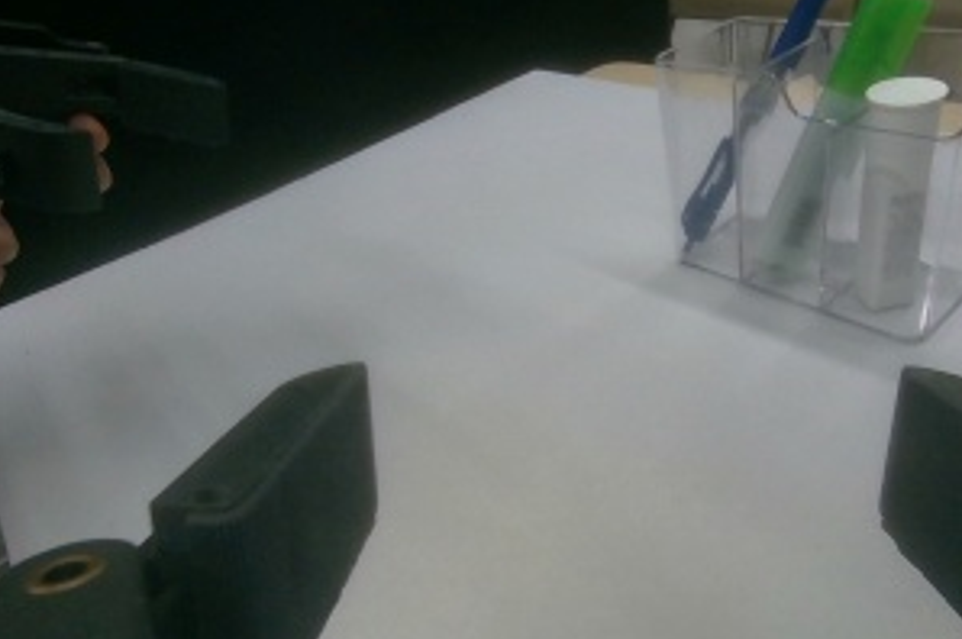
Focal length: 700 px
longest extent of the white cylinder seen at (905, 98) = 8.4 cm
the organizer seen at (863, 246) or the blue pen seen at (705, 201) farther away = the blue pen
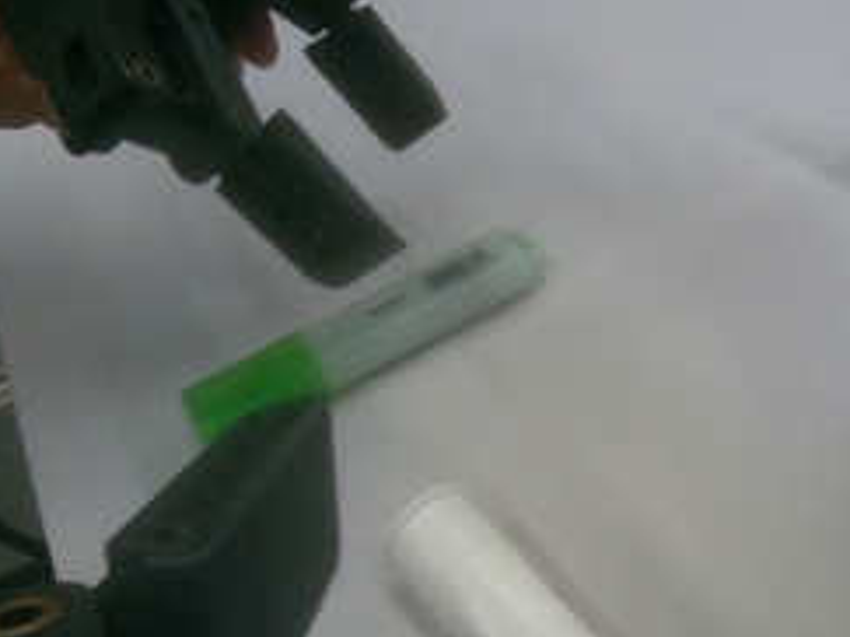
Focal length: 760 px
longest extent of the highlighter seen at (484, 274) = 11.7 cm
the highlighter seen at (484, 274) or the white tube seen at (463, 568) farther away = the highlighter
